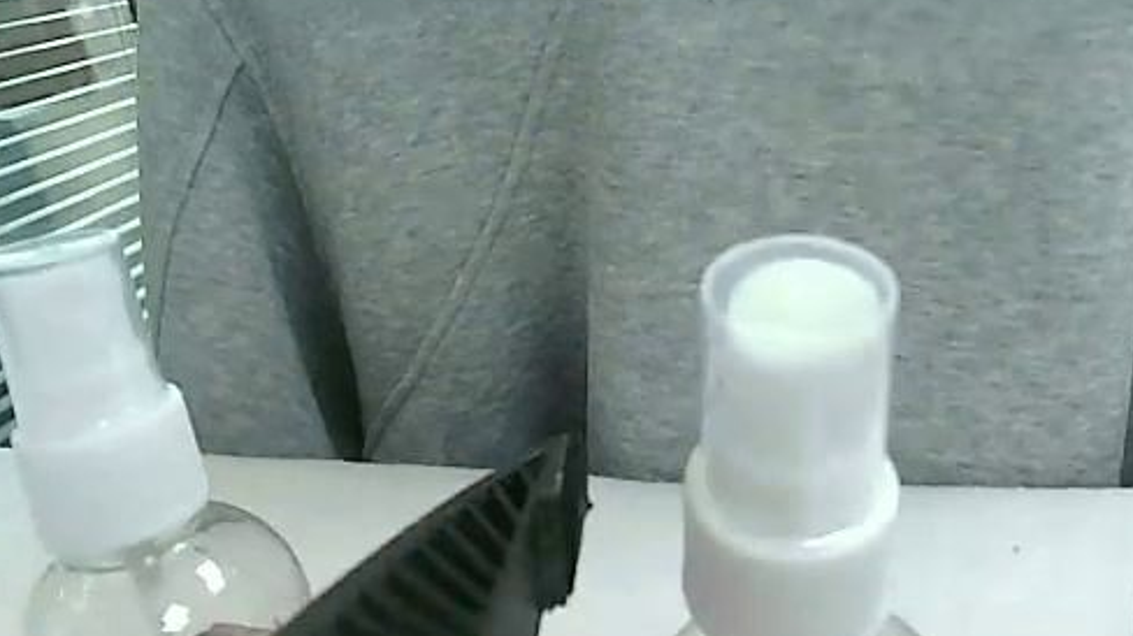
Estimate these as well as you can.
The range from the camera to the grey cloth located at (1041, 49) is 29 centimeters.
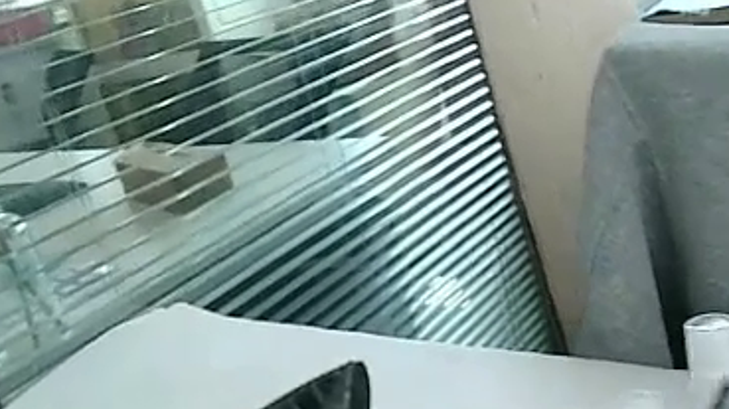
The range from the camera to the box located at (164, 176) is 96 centimeters.
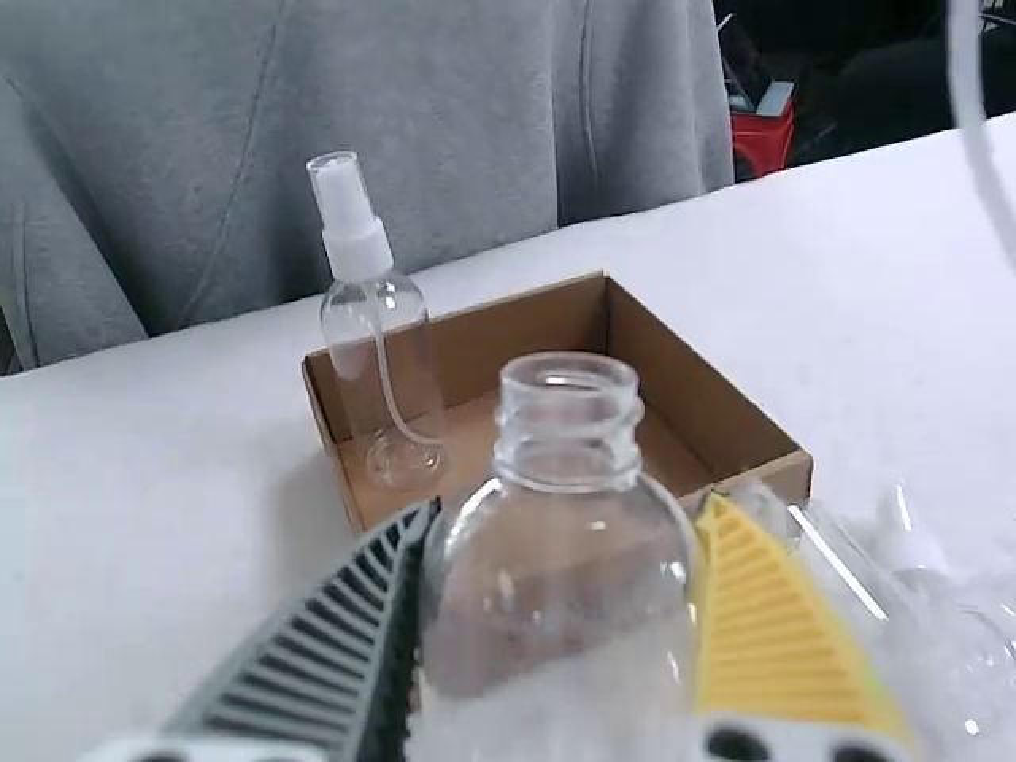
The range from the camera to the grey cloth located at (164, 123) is 43 centimeters.
